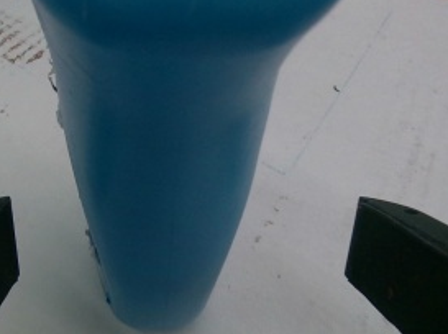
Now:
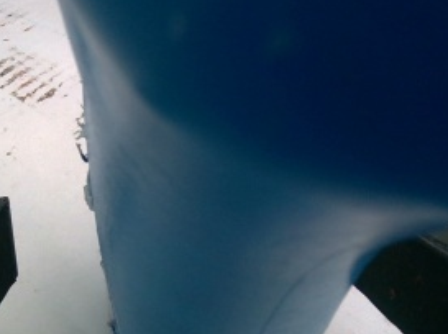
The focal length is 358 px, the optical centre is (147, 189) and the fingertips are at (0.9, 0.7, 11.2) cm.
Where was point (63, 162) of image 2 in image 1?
[51, 118]
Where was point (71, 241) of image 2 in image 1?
[61, 198]
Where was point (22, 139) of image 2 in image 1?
[14, 98]
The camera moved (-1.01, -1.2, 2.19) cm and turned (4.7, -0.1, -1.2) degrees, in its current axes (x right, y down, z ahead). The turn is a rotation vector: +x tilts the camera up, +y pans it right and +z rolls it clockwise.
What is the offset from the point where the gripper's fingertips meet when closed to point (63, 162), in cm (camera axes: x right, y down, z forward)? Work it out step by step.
Match in image 1: (51, 118)
Lens distortion: small
Corrected for the turn = (51, 118) rotated by (-4.7, 0.1, 1.2) degrees = (54, 146)
Parallax in y = 146 − 162 = -16 px
Pixels from centre = 146 − 189 = -43 px
Depth = (focal length × move down − pixels from centre × move ahead) ÷ parallax = (358 × (-1.2) − (-43) × 2.19) ÷ (-16) = (-429.6 − (-94.17)) ÷ (-16) = -335.43 ÷ (-16) = 21.0 cm
Right of the camera = (x − centre x) × depth ÷ focal length = (63 − 147) × 21.0 ÷ 358 = -4.9 cm
Down from the camera = (y − centre y) × depth ÷ focal length = (162 − 189) × 21.0 ÷ 358 = -1.6 cm
From the fingertips = (right, down, depth) − fingertips = (-4.9, -1.6, 21.0) − (0.9, 0.7, 11.2) = (-5.8, -2.3, 9.8) cm
Between the fingers? no
